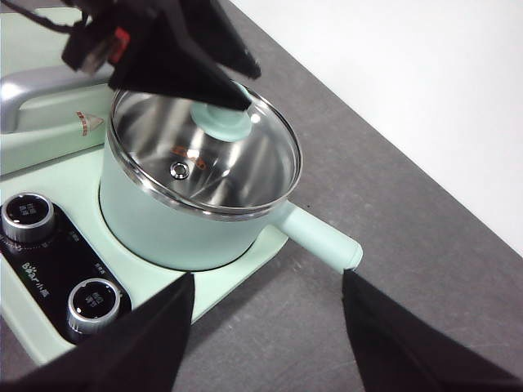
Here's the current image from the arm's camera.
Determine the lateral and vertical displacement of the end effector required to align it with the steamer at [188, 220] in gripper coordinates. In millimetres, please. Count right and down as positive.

-57, 38

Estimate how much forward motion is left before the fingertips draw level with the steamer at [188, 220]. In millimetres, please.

131

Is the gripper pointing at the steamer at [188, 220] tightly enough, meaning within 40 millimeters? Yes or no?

No.

